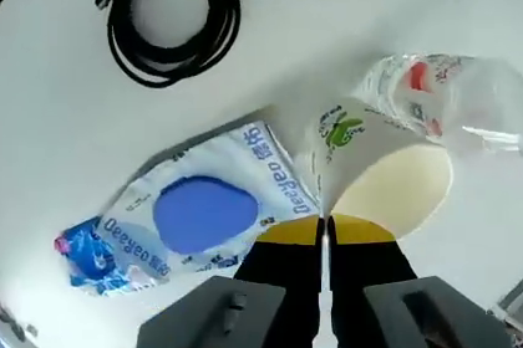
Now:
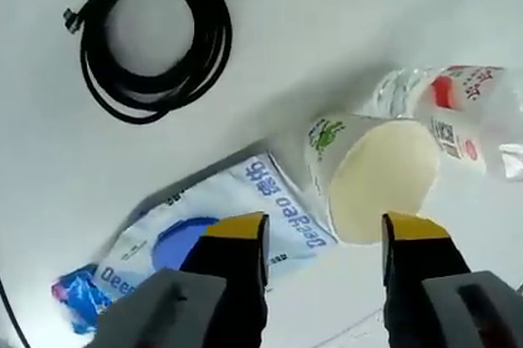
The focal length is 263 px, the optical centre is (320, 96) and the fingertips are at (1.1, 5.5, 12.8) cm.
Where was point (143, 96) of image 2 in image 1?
[160, 65]
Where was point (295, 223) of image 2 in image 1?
[284, 187]
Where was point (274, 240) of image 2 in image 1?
[264, 204]
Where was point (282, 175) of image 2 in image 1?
[275, 142]
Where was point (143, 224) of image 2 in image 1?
[149, 178]
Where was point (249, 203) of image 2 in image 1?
[247, 165]
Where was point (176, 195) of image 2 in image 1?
[180, 153]
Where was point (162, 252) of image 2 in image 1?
[164, 206]
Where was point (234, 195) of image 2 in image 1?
[235, 157]
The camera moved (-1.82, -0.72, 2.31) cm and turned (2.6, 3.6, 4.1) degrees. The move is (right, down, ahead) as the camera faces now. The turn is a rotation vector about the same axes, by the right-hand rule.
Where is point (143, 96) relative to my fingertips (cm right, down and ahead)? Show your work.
In image 1: (160, 65)
Lens distortion: too large to triangulate
Depth ≈ 14.9 cm
Right of the camera ≈ -12.0 cm
Down from the camera ≈ 0.0 cm
From the fingertips = (right, down, depth) − fingertips = (-12.0, 0.0, 14.9) − (1.1, 5.5, 12.8) = (-13.1, -5.5, 2.1) cm
Between the fingers? no
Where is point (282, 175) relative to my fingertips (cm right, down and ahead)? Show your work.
In image 1: (275, 142)
Lens distortion: small
Without the rotation = (275, 142) rotated by (-2.6, -3.6, -4.1) degrees = (261, 159)
Shift in x = 261 − 282 = -21 px
Pixels from centre = 261 − 320 = -59 px
Depth = (focal length × move right − pixels from centre × move ahead) ÷ shift = (263 × (-1.82) − (-59) × 2.31) ÷ (-21) = (-478.66 − (-136.29)) ÷ (-21) = -342.37 ÷ (-21) = 16.3 cm
Right of the camera ≈ -2.5 cm
Down from the camera ≈ 5.1 cm
From the fingertips = (right, down, depth) − fingertips = (-2.5, 5.1, 16.3) − (1.1, 5.5, 12.8) = (-3.6, -0.4, 3.5) cm
Between the fingers? no
